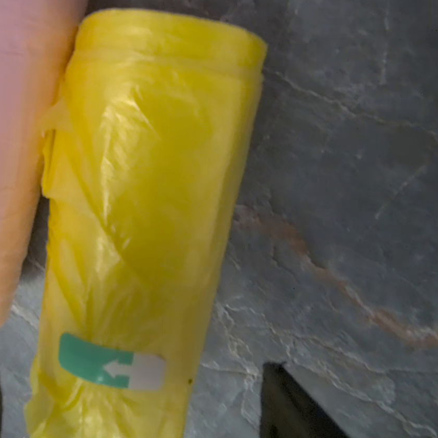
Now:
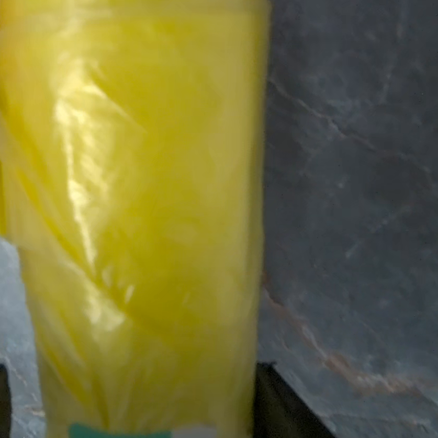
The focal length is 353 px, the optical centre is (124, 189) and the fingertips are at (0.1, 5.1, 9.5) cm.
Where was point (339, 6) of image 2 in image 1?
[332, 13]
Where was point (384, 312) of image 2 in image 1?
[420, 266]
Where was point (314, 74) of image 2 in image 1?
[320, 69]
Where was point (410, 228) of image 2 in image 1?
[430, 186]
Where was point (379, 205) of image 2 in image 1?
[397, 169]
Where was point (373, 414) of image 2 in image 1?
[429, 368]
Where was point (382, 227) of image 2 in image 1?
[403, 188]
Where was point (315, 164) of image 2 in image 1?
[334, 142]
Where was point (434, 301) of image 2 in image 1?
out of view
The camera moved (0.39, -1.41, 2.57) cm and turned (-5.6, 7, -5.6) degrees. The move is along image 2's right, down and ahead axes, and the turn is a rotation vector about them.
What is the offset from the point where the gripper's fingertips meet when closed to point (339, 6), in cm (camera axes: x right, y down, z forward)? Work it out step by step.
In image 1: (332, 13)
Lens distortion: small
With the camera's turn undone = (332, 13) rotated by (5.6, -7, 5.6) degrees = (303, 0)
Disparity in x = 303 - 339 = -36 px
Pixels from centre = 303 - 124 = 179 px
Depth = (focal length * move right - pixels from centre * move ahead) / disparity = (353 * 0.39 - 179 * 2.57) / (-36) = (137.67 - 460.03) / (-36) = -322.36 / (-36) = 9.0 cm
Right of the camera ~ 5.5 cm
Down from the camera ~ -4.3 cm
From the fingertips = (right, down, depth) - fingertips = (5.5, -4.3, 9.0) - (0.1, 5.1, 9.5) = (5.4, -9.4, -0.5) cm
Would closing now pinch that exact spot? no
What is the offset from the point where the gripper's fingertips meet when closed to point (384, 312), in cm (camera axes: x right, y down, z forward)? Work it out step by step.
In image 1: (420, 266)
Lens distortion: small
With the camera's turn undone = (420, 266) rotated by (5.6, -7, 5.6) degrees = (342, 249)
Disparity in y = 249 - 312 = -63 px
Pixels from centre = 249 - 189 = 60 px
Depth = (focal length * move down - pixels from centre * move ahead) / disparity = (353 * (-1.41) - 60 * 2.57) / (-63) = (-497.73 - 154.2) / (-63) = -651.93 / (-63) = 10.3 cm
Right of the camera ~ 7.6 cm
Down from the camera ~ 3.4 cm
From the fingertips = (right, down, depth) - fingertips = (7.6, 3.4, 10.3) - (0.1, 5.1, 9.5) = (7.5, -1.7, 0.8) cm
Would closing now pinch that exact spot? no
